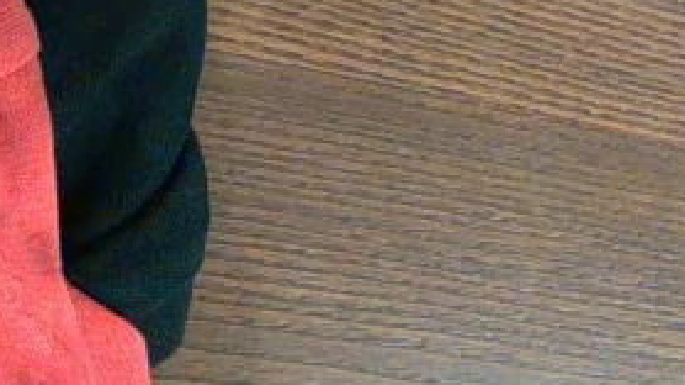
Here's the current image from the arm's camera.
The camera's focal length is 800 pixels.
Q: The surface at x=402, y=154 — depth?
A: ~188 mm
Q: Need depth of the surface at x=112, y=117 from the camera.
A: ~155 mm
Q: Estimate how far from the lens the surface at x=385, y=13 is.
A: ~187 mm
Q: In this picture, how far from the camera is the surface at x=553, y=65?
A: ~200 mm
